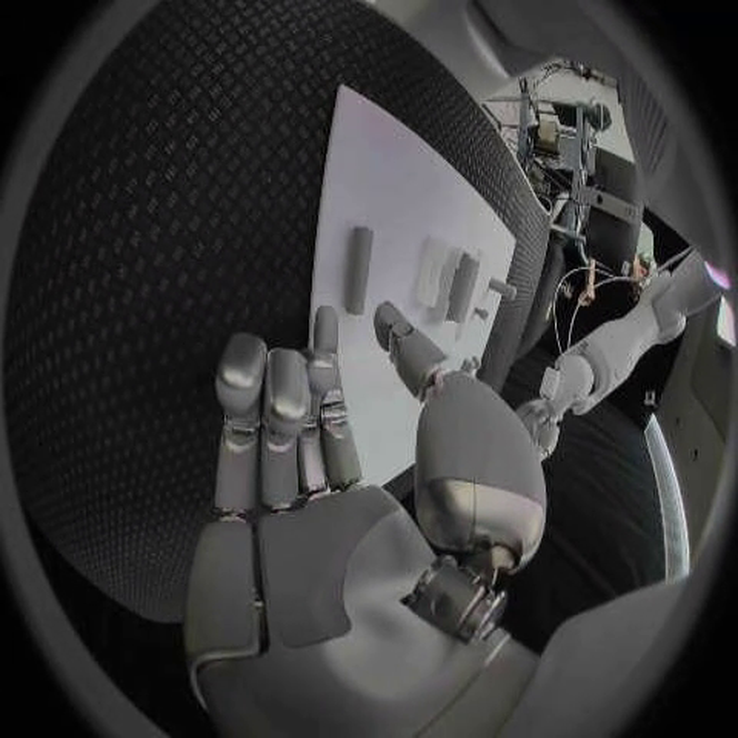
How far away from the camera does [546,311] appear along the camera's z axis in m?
1.140

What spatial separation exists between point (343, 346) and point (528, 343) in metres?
1.507

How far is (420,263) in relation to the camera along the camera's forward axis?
184 millimetres

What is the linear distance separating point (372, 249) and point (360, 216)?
0.079 feet

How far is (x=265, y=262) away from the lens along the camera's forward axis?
11.4 cm

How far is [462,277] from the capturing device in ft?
0.640

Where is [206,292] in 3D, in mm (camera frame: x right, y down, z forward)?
(-94, -36, 100)

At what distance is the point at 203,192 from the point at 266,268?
5.5cm

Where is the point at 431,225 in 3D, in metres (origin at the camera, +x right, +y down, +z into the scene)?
(0.064, -0.109, 0.173)

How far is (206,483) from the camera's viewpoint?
14.3 centimetres

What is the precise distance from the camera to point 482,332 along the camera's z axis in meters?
0.341

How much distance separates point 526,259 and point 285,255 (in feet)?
1.758

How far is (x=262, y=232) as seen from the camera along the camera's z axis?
0.348 ft

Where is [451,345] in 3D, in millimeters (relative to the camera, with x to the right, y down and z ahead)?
(126, -26, 281)

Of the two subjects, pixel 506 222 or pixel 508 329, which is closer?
pixel 506 222

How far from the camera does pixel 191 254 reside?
86mm

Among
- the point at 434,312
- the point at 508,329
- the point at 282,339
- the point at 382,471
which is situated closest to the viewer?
the point at 282,339

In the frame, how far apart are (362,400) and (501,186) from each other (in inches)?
12.56

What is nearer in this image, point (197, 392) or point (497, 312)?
point (197, 392)

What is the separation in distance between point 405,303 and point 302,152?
13.7 cm

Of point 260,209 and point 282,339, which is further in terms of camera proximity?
point 282,339

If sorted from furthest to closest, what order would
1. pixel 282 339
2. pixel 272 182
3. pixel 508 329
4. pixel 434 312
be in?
pixel 508 329 > pixel 434 312 > pixel 282 339 > pixel 272 182

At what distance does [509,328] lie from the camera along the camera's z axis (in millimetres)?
471
